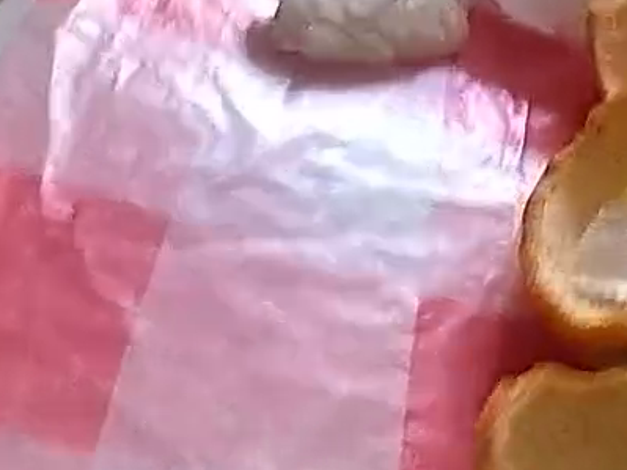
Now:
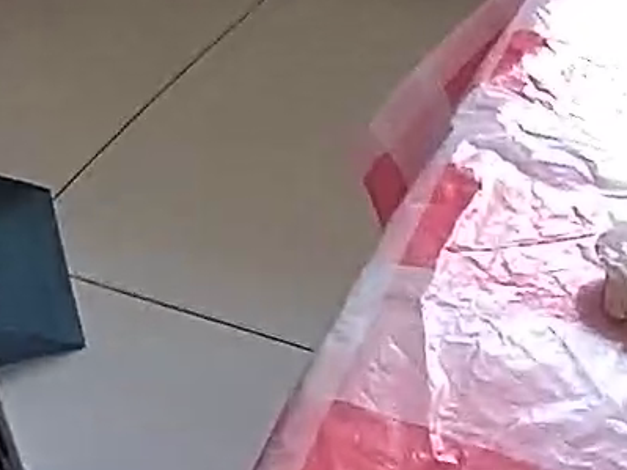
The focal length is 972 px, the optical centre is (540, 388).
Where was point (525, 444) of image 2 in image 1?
[156, 192]
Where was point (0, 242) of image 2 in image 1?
out of view
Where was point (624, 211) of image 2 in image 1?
out of view
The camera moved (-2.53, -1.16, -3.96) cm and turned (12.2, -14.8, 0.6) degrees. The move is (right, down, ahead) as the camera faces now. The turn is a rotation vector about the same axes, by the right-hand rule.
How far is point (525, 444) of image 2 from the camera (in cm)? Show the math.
Match in image 1: (156, 192)
Lens distortion: too large to triangulate
Depth: about 24.6 cm
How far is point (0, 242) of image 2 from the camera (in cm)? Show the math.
Match in image 1: out of view, so can't triangulate
Depth: about 82.3 cm
